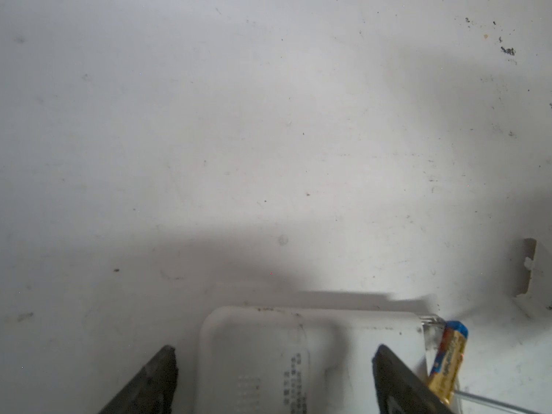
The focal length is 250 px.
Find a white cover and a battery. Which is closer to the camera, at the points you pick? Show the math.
White cover: at (533, 274), depth ≈ 17.0 cm
Battery: at (448, 363), depth ≈ 12.0 cm
Depths: 12.0 < 17.0
Closer to the camera: battery
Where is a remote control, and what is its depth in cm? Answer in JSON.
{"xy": [266, 363], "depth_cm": 9.5}
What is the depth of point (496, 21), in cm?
28.2
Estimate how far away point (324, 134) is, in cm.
14.9
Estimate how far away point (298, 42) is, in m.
0.162
